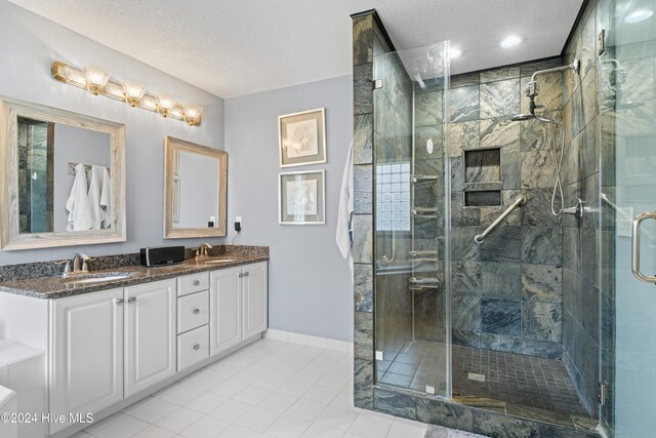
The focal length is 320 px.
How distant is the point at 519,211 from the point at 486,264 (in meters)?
0.53

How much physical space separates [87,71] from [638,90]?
317cm

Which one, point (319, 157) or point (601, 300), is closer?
point (601, 300)

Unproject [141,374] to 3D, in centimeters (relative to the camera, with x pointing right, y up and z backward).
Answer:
(-122, -102, -212)

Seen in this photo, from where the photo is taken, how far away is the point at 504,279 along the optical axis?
9.34 ft

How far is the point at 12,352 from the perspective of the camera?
5.35ft

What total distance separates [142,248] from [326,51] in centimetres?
217

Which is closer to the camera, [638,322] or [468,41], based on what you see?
[638,322]

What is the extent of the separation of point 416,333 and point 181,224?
231cm

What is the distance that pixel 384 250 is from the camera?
2.22 meters

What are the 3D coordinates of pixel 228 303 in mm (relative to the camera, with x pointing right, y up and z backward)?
(-878, -739, -2850)

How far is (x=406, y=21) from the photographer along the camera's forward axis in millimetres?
2139

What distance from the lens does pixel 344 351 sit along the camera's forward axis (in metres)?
2.99

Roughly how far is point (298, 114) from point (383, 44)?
3.84 feet

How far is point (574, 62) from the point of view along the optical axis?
2.23 metres

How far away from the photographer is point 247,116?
349cm

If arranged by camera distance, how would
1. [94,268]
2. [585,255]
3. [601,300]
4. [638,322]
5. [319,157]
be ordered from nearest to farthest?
[638,322]
[601,300]
[585,255]
[94,268]
[319,157]

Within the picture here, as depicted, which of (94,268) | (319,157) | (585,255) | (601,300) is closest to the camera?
(601,300)

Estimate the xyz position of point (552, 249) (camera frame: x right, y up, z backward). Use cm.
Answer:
(188, -26, -271)

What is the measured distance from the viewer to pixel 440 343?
7.19 ft

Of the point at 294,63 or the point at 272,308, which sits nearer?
the point at 294,63

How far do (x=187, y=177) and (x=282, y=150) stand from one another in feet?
3.16

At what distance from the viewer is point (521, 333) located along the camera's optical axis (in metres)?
2.78
